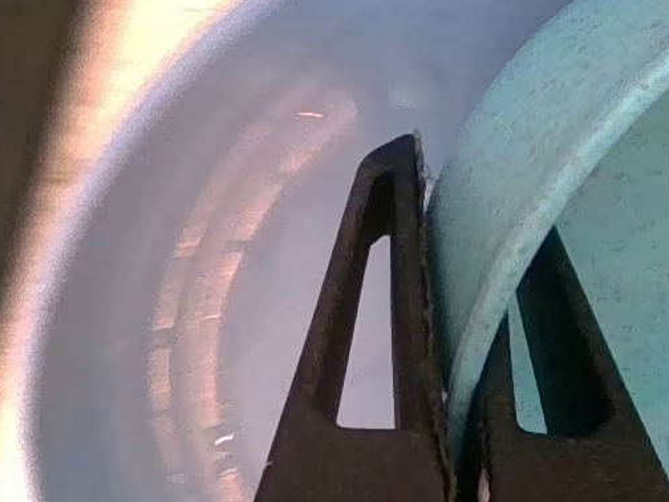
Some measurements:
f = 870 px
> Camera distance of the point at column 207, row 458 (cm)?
The range from the camera to the point at column 207, row 458 is 18.6 cm.
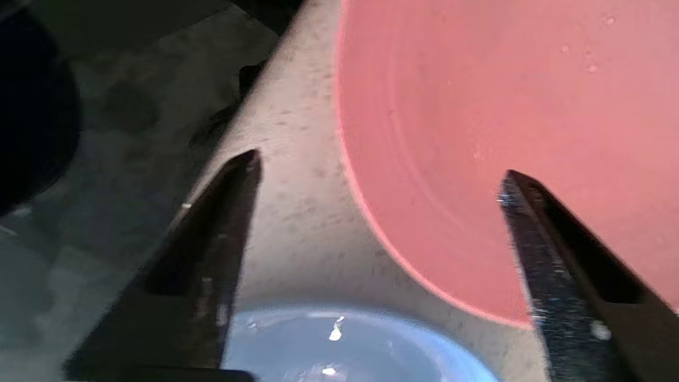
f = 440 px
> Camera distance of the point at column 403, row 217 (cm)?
The range from the camera to the point at column 403, row 217 is 18.0 cm.
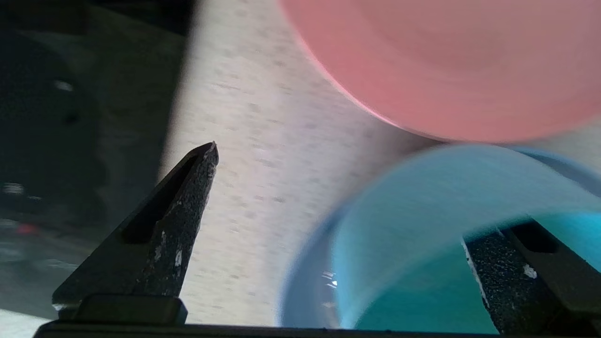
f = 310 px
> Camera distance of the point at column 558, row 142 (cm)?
The range from the camera to the point at column 558, row 142 is 16.9 cm.
